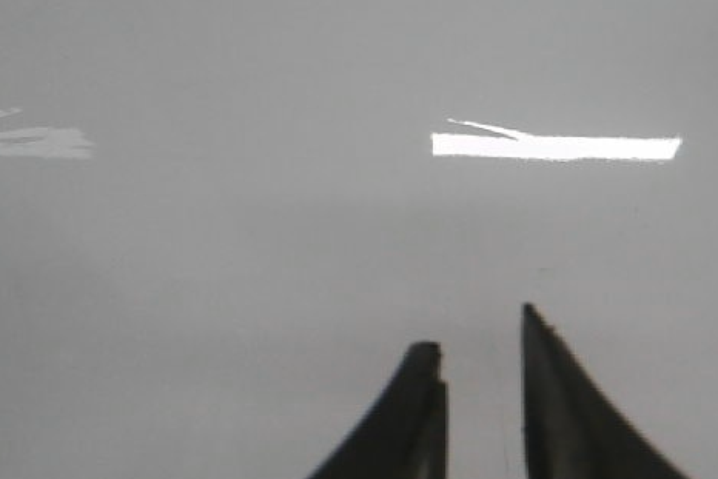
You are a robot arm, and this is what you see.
> What's the forward offset of the glossy grey whiteboard @ [293, 8] from the fingertips along the tool axis? Use metres.
Roughly 0.294 m ahead of the tips.
> Tell me whether the glossy grey whiteboard @ [293, 8] is left or right of the end effector.
From what I can see, left.
